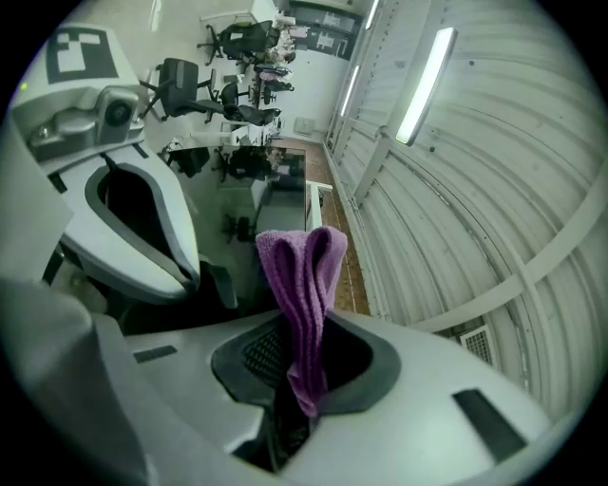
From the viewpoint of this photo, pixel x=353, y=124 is 2.9 metres away.
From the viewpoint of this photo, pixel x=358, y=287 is 1.3 metres away.
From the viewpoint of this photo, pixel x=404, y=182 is 1.4 metres away.
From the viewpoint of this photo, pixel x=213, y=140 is 2.2 metres away.
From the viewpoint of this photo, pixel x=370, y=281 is 1.3 metres away.
